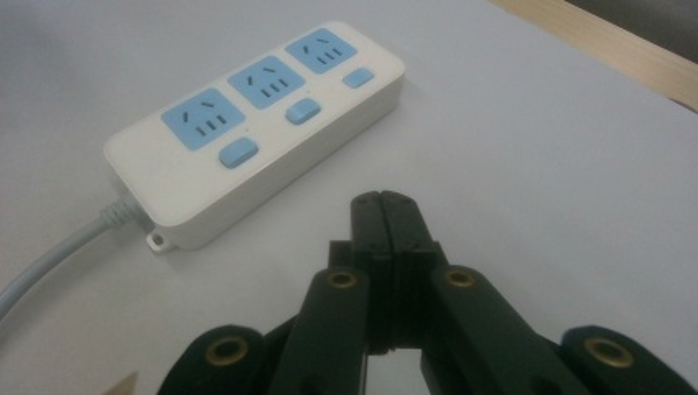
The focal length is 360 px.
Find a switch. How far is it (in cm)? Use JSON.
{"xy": [237, 152], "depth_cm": 17.6}
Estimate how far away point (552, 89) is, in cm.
25.6
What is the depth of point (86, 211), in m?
0.195
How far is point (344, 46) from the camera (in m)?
0.225
